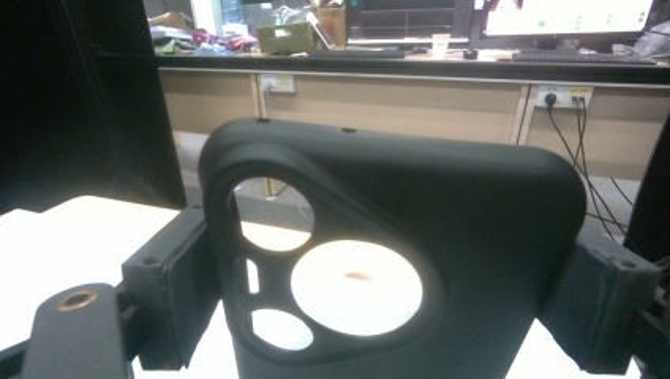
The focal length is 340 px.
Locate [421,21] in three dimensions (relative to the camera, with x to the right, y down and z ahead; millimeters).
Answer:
(419, -821, 1664)

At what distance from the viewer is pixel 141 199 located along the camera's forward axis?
1.51m

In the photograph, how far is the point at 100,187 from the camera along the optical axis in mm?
1470

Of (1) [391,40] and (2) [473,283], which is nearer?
(2) [473,283]

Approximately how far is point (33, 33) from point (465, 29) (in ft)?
5.67

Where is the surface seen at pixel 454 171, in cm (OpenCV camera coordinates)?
(2.4, -0.4, 6.8)

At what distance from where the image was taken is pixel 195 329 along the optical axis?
77 millimetres

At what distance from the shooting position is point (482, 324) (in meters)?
0.08

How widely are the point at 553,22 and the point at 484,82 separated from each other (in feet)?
1.70

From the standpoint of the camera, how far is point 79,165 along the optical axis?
4.610 ft

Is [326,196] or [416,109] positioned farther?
[416,109]

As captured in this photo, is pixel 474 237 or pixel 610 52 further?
pixel 610 52

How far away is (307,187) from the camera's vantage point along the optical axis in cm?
7.0

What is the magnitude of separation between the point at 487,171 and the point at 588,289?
0.03 metres

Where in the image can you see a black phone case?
[395,261]

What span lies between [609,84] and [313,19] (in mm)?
1280

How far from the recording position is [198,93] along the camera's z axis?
5.876 feet

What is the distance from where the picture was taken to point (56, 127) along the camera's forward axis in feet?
4.23
